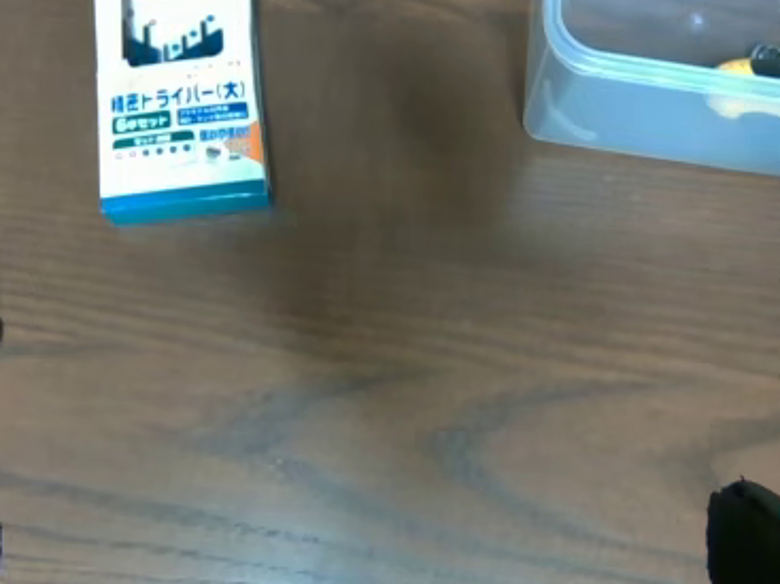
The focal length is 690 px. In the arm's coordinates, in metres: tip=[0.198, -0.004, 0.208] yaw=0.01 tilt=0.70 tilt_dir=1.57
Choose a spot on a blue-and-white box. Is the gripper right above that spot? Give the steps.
Blue-and-white box: at (179, 69)
Spot straight below the gripper: (363, 462)
Offset right in the picture ≈ -0.090 m
Offset up in the picture ≈ 0.179 m
Picture right, in the arm's axes = (cos(yaw), sin(yaw)) = (cos(0.01), sin(0.01)) = (1.000, 0.010)
Picture up, in the arm's axes = (-sin(yaw), cos(yaw)) = (-0.010, 1.000)
Move = offset right × picture right + offset up × picture up = -0.090 × (1.000, 0.010) + 0.179 × (-0.010, 1.000) = (-0.092, 0.178) m
Target = tip + move = (0.198, -0.004) + (-0.092, 0.178) = (0.106, 0.174) m
Length of the move = √((-0.092)² + 0.178²) = 0.200 m
Lined up (within 0.02 m)? 0.200 ≥ 0.02, so no
